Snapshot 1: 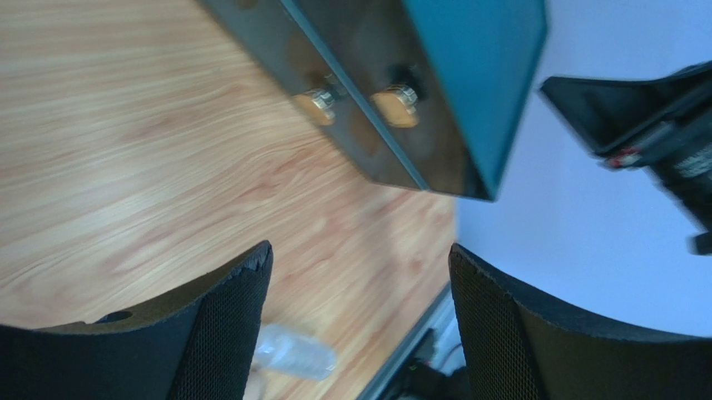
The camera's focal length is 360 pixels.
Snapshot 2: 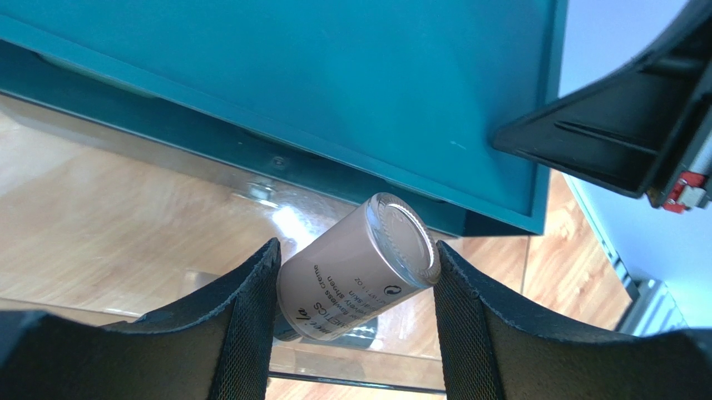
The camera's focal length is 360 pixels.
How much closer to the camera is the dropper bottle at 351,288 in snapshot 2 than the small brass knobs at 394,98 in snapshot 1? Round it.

5 in.

